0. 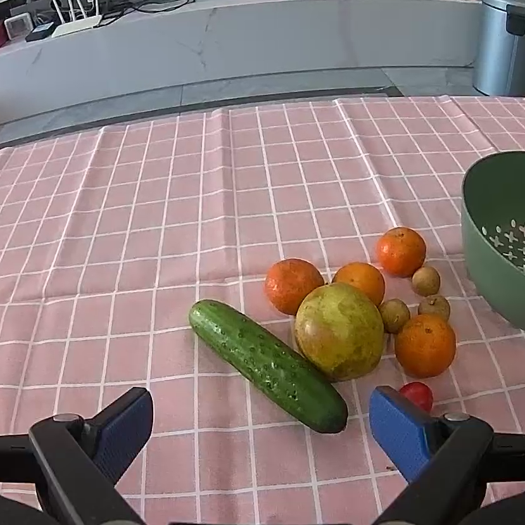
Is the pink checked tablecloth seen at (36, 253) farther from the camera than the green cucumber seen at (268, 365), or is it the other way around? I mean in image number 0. The pink checked tablecloth.
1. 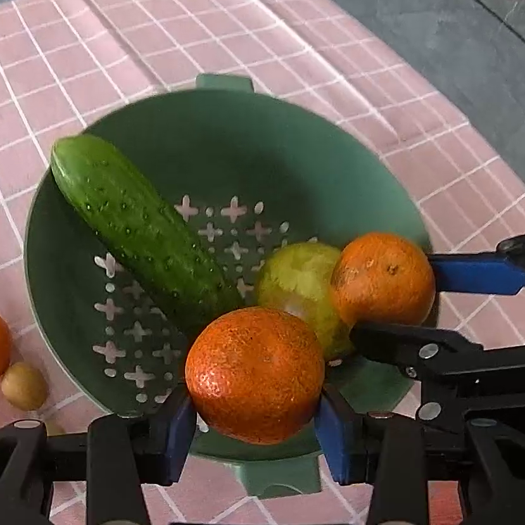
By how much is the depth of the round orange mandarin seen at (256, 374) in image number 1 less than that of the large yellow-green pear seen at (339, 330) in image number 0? 0.180 m.
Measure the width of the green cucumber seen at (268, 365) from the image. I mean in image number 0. 0.036 m.
